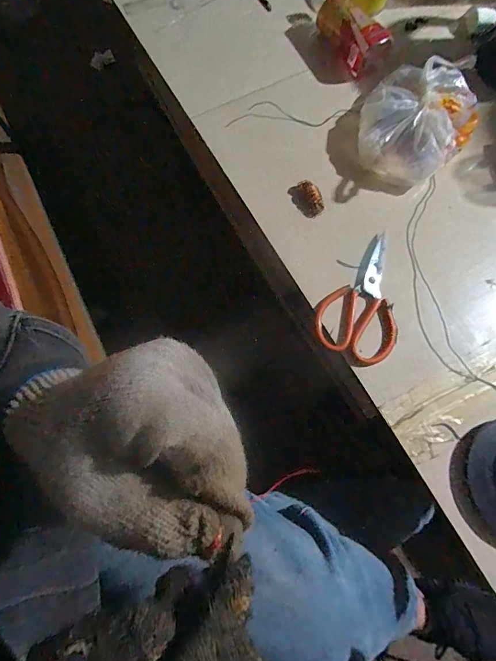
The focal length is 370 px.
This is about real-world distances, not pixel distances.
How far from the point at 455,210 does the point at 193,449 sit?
0.595 meters

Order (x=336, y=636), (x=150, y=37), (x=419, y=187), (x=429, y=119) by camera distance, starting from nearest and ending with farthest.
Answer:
(x=336, y=636) < (x=429, y=119) < (x=419, y=187) < (x=150, y=37)

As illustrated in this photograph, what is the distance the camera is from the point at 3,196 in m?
0.665

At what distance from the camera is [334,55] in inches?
24.52

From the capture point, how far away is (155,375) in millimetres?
150

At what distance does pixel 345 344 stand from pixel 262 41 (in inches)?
22.98

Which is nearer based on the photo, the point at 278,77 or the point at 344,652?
the point at 344,652

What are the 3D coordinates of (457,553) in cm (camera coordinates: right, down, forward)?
(35.7, 37.8, 70.7)

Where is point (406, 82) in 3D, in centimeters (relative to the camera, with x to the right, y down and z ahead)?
(25.4, -40.3, 58.5)

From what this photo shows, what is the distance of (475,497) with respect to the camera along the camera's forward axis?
0.467 meters

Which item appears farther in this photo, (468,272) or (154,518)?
(468,272)

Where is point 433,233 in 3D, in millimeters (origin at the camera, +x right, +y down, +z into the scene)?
(275, -149, 564)

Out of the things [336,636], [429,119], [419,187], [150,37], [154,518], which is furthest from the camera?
[150,37]

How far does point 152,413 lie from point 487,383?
50.9cm

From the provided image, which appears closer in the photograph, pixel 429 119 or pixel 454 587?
pixel 429 119

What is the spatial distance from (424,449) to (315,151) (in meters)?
0.462

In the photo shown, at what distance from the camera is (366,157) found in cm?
55.8

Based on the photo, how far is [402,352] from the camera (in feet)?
1.701

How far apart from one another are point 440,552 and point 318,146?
0.733 metres

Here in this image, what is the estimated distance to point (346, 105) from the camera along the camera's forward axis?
0.615 meters

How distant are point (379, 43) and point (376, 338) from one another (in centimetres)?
48.4

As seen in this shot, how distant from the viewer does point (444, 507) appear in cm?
47.8

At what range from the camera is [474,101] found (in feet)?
1.838
